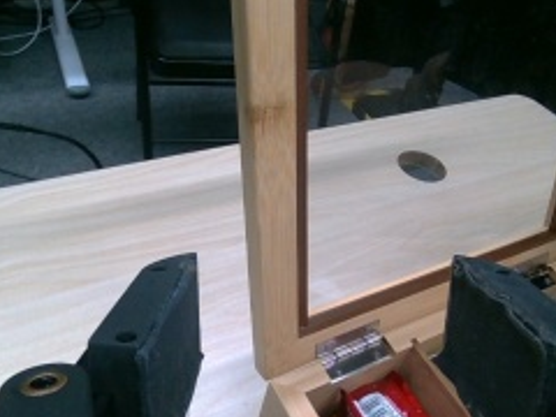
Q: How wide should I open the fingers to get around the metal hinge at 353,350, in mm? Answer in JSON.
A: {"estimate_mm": 18}
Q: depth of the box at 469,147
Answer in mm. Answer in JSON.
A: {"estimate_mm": 252}
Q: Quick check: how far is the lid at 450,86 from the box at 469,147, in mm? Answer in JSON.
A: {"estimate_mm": 37}
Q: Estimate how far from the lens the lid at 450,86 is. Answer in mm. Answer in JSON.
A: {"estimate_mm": 227}
